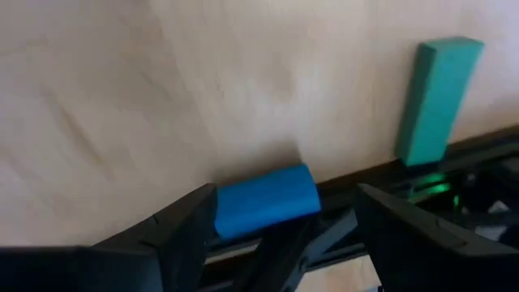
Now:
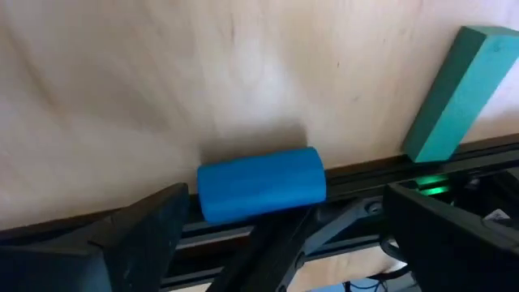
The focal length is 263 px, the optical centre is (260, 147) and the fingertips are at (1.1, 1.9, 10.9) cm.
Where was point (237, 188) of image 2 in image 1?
[241, 206]
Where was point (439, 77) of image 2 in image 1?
[410, 87]
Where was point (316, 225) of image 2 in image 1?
[315, 234]
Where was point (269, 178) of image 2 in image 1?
[267, 195]
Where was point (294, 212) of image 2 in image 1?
[295, 222]
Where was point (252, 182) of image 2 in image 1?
[253, 199]
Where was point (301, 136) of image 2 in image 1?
[294, 153]
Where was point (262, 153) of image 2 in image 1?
[262, 172]
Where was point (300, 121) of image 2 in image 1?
[291, 141]
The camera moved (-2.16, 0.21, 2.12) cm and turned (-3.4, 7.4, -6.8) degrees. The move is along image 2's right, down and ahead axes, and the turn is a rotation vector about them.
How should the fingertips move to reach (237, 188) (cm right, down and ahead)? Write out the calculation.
Same point in image 1: (241, 206)
Lens distortion: small
Without the rotation = (241, 206) rotated by (3.4, -7.4, 6.8) degrees = (201, 186)
Parallax in x = 201 - 237 = -36 px
Pixels from centre = 201 - 260 = -59 px
Depth = (focal length × move right - pixels from centre × move ahead) / parallax = (263 × (-2.16) - (-59) × 2.12) / (-36) = (-568.08 - (-125.08)) / (-36) = -443 / (-36) = 12.3 cm
Right of the camera = (x - centre x) × depth / focal length = (237 - 260) × 12.3 / 263 = -1.1 cm
Down from the camera = (y - centre y) × depth / focal length = (188 - 147) × 12.3 / 263 = 1.9 cm
From the fingertips = (right, down, depth) - fingertips = (-1.1, 1.9, 12.3) - (1.1, 1.9, 10.9) = (-2.2, 0.0, 1.4) cm
Is that point where the fingertips would close? maybe
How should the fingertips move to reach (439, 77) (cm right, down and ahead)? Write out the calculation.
Same point in image 1: (410, 87)
Lens distortion: small
Without the rotation = (410, 87) rotated by (3.4, -7.4, 6.8) degrees = (376, 90)
Parallax in x = 376 - 439 = -63 px
Pixels from centre = 376 - 260 = 116 px
Depth = (focal length × move right - pixels from centre × move ahead) / parallax = (263 × (-2.16) - 116 × 2.12) / (-63) = (-568.08 - 245.92) / (-63) = -814 / (-63) = 12.9 cm
Right of the camera = (x - centre x) × depth / focal length = (439 - 260) × 12.9 / 263 = 8.8 cm
Down from the camera = (y - centre y) × depth / focal length = (77 - 147) × 12.9 / 263 = -3.4 cm
From the fingertips = (right, down, depth) - fingertips = (8.8, -3.4, 12.9) - (1.1, 1.9, 10.9) = (7.7, -5.3, 2.0) cm
Is that point where the fingertips would close? no
